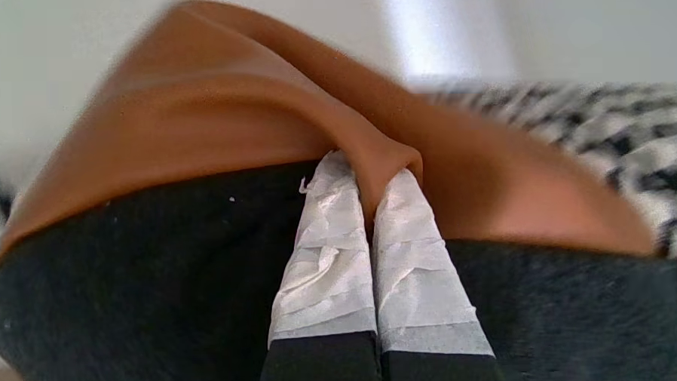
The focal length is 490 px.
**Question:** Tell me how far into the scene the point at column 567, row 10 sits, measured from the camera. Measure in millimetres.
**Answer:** About 645 mm

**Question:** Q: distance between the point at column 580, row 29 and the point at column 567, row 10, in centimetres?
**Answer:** About 3.4 cm

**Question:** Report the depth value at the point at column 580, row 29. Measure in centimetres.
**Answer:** About 63.1 cm

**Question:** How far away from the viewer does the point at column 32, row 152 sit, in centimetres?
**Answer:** About 36.6 cm

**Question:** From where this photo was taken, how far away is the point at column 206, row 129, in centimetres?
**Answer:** About 13.8 cm

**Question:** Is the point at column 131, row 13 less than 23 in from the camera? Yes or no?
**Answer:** Yes

